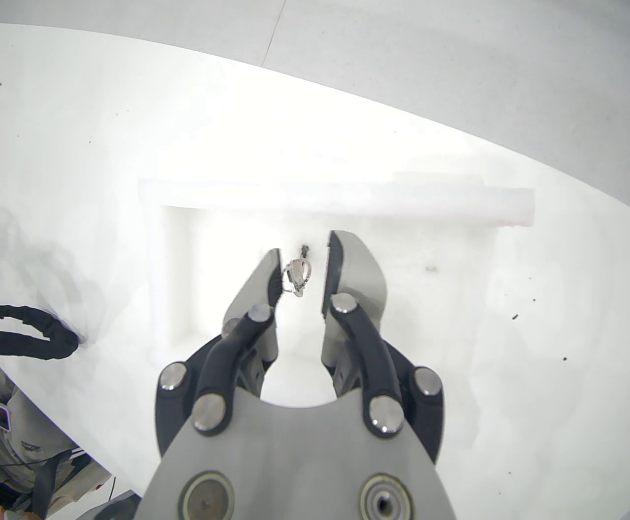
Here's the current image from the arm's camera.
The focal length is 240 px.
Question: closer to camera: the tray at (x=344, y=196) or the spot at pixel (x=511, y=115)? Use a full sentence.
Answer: Out of the tray at (x=344, y=196) and the spot at pixel (x=511, y=115), closest to the camera is the tray at (x=344, y=196).

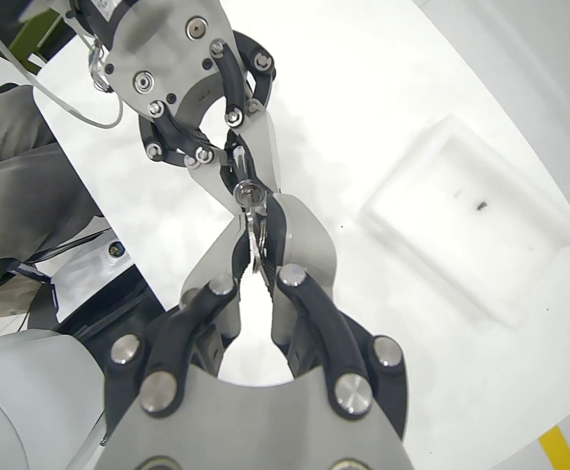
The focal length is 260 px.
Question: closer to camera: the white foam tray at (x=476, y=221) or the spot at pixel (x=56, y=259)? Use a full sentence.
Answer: Out of the white foam tray at (x=476, y=221) and the spot at pixel (x=56, y=259), closest to the camera is the white foam tray at (x=476, y=221).

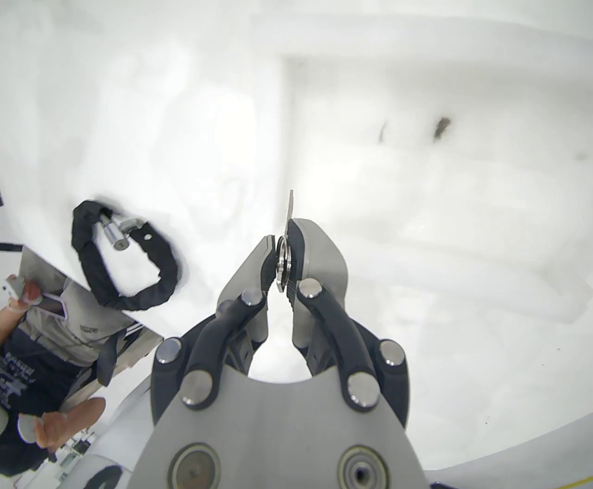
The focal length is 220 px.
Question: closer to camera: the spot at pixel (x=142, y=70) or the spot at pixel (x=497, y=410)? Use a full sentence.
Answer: Out of the spot at pixel (x=142, y=70) and the spot at pixel (x=497, y=410), closest to the camera is the spot at pixel (x=142, y=70).

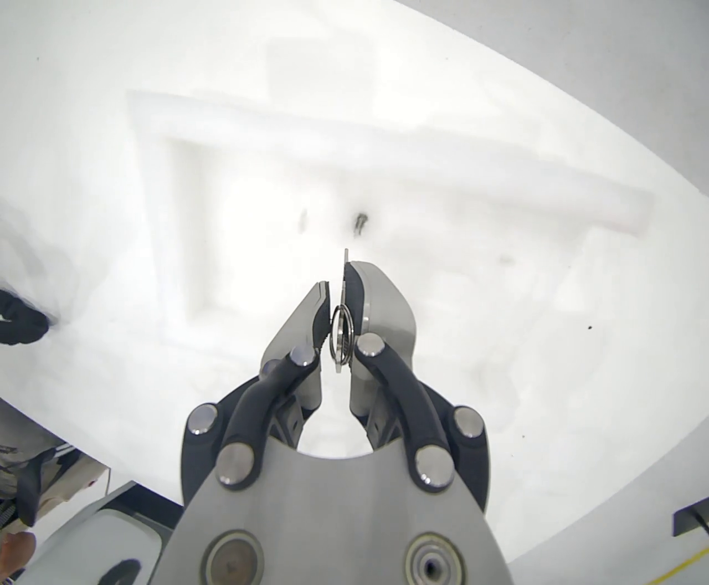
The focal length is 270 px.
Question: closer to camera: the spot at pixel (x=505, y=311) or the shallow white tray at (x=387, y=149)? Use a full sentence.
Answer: Out of the spot at pixel (x=505, y=311) and the shallow white tray at (x=387, y=149), closest to the camera is the shallow white tray at (x=387, y=149).

